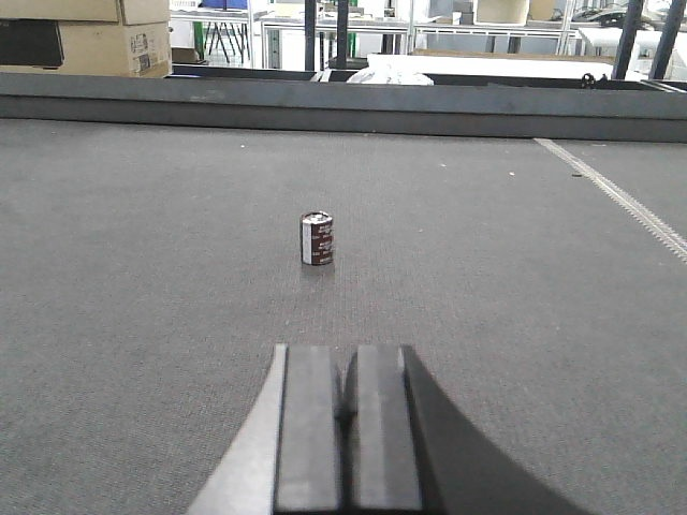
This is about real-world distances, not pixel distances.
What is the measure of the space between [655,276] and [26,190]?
67.2 centimetres

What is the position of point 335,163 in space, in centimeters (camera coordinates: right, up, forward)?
(-1.2, 10.9, 75.6)

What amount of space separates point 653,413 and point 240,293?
0.298m

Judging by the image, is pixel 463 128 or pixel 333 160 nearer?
pixel 333 160

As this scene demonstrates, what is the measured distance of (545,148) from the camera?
85.3 cm

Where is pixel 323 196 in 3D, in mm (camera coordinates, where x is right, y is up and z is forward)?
(-24, 52, 635)

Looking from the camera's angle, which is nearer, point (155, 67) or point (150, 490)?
point (150, 490)

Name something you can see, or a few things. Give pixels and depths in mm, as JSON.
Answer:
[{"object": "cylindrical capacitor", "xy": [317, 237], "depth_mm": 466}]

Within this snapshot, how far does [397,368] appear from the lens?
4.05 inches

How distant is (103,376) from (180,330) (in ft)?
0.200

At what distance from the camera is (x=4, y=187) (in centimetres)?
63.3

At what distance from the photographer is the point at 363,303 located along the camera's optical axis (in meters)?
0.423

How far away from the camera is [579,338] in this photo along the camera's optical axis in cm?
39.0

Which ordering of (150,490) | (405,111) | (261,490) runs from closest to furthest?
1. (261,490)
2. (150,490)
3. (405,111)

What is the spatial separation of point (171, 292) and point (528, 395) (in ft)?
0.915

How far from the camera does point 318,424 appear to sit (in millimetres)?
87

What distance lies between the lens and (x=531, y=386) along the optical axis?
0.341 metres

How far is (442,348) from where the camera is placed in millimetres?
373
